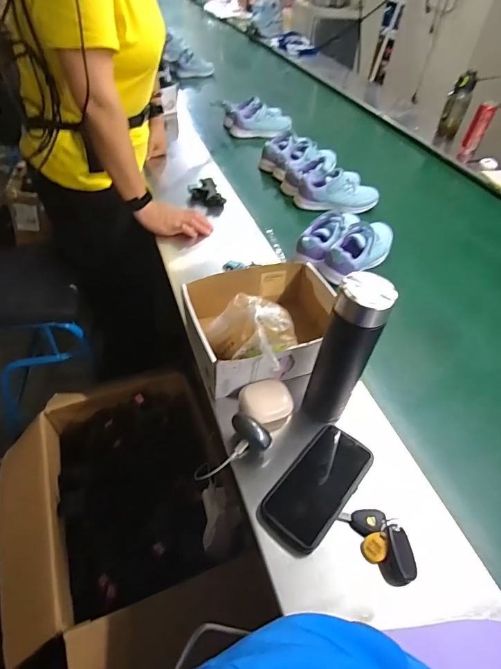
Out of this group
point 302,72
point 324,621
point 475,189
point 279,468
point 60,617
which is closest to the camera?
point 324,621

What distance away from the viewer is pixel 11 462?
32.17 inches

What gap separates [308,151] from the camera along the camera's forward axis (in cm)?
111.3

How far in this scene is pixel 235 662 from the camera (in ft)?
0.527

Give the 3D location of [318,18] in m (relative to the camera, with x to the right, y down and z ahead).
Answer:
(0.396, -1.836, 2.275)

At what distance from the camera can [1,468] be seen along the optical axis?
32.98 inches

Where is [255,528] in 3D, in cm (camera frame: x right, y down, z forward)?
(0.6, 22.7, 45.9)

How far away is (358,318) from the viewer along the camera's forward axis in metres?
0.440

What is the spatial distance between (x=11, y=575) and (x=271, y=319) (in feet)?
2.093

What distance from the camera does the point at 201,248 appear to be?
0.860 metres

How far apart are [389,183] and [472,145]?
32.7 centimetres

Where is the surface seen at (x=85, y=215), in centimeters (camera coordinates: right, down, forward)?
(-41.0, -29.6, 97.1)

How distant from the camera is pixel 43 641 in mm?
605

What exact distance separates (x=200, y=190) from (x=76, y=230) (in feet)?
1.090

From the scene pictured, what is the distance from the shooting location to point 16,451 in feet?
2.693

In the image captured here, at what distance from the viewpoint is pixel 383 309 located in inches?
16.89

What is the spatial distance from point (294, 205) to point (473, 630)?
911 millimetres

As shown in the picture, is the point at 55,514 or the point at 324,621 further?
the point at 55,514

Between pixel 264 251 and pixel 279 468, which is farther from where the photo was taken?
pixel 264 251

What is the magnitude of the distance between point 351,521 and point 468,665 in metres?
0.164

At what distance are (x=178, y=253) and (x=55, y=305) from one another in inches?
14.80

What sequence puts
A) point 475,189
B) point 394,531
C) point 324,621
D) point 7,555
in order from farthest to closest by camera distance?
1. point 475,189
2. point 7,555
3. point 394,531
4. point 324,621
